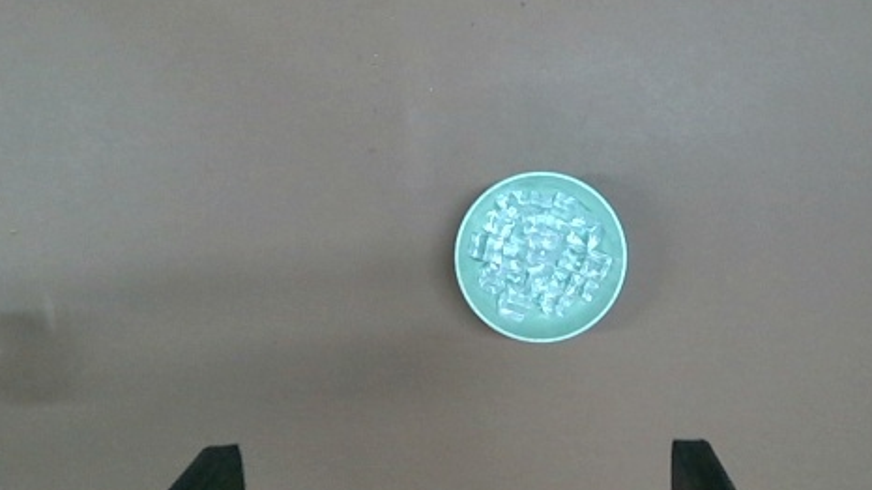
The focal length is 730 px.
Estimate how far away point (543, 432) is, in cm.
62.6
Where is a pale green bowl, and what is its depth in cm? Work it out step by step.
Location: (541, 328)
Endpoints: (455, 257), (625, 257)
Span in pixels = 625 - 455 = 170 px
Real span ≈ 13.6 cm
Depth = focal length · real span / span in pixels = 730 · 13.6 / 170 = 58.4 cm
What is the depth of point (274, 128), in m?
0.620
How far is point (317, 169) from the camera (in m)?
0.620
